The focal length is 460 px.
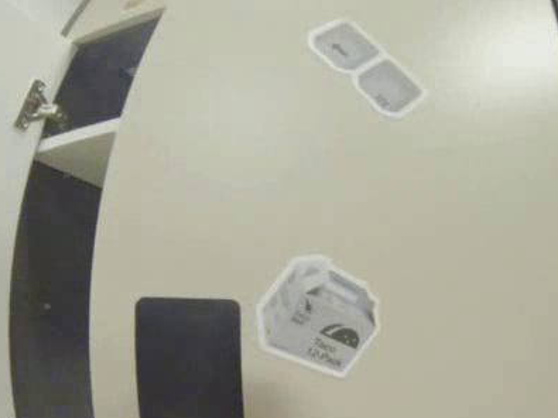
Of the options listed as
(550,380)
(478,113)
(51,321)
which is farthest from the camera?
(51,321)

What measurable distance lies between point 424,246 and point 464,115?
9.6 centimetres

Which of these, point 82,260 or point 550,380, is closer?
point 550,380

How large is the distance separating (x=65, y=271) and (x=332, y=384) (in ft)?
1.266

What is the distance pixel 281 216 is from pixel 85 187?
1.246ft

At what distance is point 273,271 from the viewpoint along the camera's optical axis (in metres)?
0.232

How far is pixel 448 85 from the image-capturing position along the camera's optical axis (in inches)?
10.09

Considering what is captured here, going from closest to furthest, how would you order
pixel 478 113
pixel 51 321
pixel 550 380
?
pixel 550 380 < pixel 478 113 < pixel 51 321

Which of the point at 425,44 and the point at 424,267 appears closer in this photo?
the point at 424,267

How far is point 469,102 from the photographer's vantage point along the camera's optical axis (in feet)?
0.822

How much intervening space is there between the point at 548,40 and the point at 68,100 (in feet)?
1.545

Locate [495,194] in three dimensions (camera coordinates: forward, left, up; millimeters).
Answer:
(228, -116, 13)

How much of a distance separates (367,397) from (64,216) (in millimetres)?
423

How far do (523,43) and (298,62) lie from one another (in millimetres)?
151

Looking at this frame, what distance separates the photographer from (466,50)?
0.870ft

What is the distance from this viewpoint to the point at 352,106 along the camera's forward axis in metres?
0.259

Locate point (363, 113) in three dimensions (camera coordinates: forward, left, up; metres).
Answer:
(0.256, -0.045, 0.064)

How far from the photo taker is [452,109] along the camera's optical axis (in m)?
0.250

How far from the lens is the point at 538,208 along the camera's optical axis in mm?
222

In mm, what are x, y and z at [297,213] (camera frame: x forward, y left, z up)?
(241, -10, -3)

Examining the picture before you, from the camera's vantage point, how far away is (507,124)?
0.242 m

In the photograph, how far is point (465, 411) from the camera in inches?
7.54
